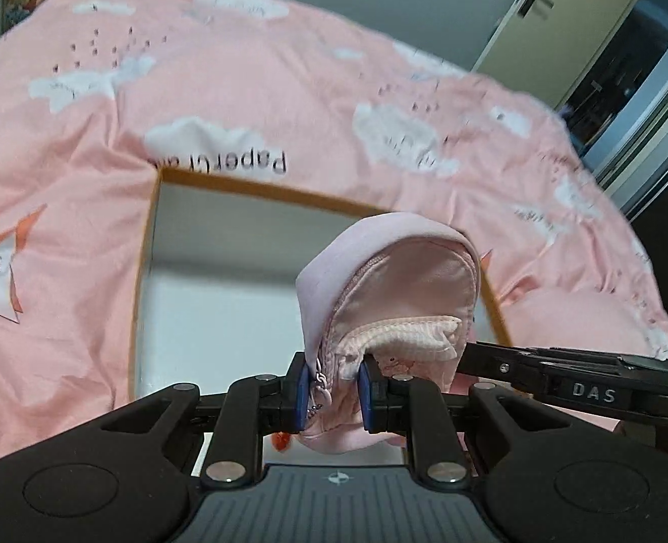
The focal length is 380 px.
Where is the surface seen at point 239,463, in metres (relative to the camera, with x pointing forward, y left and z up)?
(0.063, 0.018, -0.036)

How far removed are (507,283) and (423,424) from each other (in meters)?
0.441

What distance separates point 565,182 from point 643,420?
2.854ft

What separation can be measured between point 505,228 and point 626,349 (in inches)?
9.32

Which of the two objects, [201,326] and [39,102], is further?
[39,102]

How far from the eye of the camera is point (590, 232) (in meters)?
0.655

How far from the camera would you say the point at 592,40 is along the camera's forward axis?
163.0 centimetres

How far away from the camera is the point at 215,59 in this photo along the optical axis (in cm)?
44.1

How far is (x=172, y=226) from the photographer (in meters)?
0.298

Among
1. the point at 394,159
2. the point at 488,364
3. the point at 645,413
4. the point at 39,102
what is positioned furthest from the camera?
the point at 394,159

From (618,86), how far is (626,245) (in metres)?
3.868

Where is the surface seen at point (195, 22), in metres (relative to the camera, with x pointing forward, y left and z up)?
(0.627, 0.294, 0.523)

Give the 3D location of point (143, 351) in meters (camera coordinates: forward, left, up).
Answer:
(0.280, 0.159, -0.067)

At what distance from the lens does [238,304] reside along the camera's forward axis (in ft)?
1.147

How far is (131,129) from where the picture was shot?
368 mm

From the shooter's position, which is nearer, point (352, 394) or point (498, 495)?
point (498, 495)

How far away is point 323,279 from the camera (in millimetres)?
134

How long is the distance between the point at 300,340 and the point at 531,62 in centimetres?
231.7

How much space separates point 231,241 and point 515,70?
225.6 centimetres

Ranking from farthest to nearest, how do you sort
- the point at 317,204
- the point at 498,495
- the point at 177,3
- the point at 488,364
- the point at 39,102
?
the point at 177,3, the point at 39,102, the point at 317,204, the point at 488,364, the point at 498,495

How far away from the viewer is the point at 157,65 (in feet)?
1.345

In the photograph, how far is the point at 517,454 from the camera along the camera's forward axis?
0.196 ft

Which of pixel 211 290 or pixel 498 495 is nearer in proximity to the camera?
pixel 498 495
